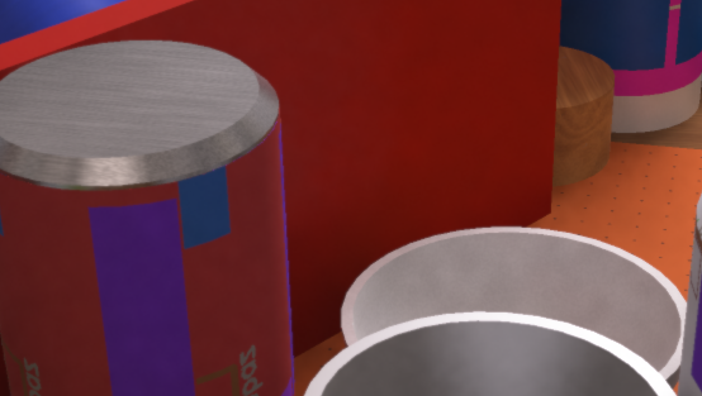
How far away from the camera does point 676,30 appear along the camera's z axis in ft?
1.824

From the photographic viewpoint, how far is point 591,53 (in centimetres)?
56.1

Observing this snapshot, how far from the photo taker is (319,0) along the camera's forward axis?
40.6 centimetres

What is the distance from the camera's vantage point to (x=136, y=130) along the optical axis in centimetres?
30.8

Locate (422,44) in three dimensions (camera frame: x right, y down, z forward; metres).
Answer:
(0.021, -0.044, 0.442)

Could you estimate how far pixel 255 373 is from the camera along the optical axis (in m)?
0.334

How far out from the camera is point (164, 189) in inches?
11.79

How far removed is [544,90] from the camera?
49.3 centimetres

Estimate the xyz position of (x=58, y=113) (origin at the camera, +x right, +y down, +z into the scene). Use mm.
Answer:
(-60, -18, 316)

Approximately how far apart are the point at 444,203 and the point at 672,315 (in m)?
0.091

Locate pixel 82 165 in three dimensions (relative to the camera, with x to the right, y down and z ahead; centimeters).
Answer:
(-5.2, -0.6, 29.8)

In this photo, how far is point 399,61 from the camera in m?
0.438

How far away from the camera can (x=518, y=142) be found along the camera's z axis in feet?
1.617
